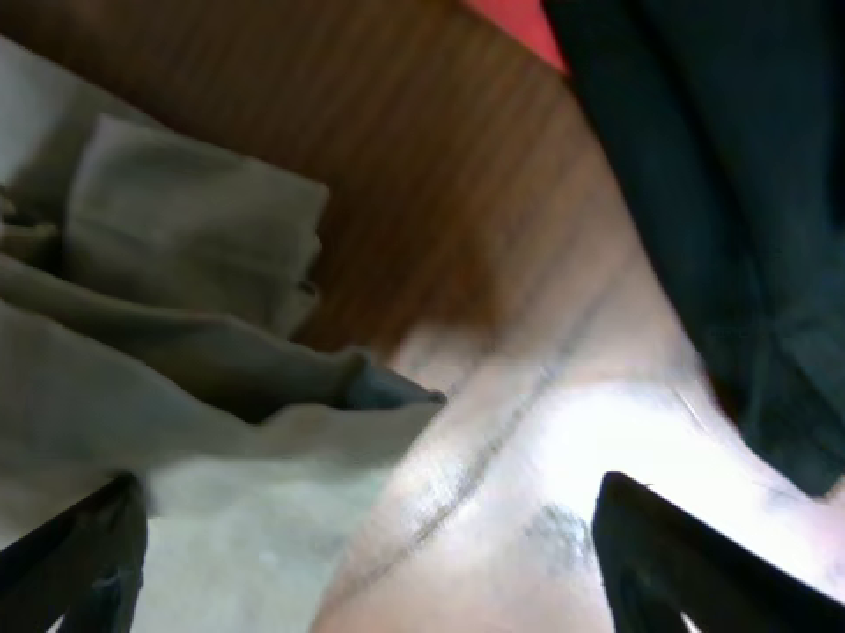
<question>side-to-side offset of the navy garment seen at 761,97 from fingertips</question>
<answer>Right by 65 millimeters</answer>
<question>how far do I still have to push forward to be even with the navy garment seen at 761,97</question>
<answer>29 millimeters</answer>
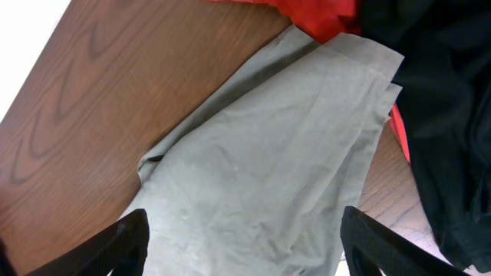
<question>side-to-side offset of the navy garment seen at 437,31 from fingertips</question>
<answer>Right by 139 millimeters</answer>
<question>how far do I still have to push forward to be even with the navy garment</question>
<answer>122 millimeters</answer>
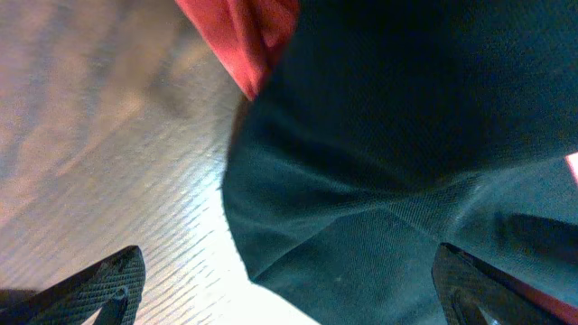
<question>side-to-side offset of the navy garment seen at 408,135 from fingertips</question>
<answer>Right by 48 millimeters</answer>
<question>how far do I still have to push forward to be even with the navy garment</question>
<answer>38 millimeters</answer>
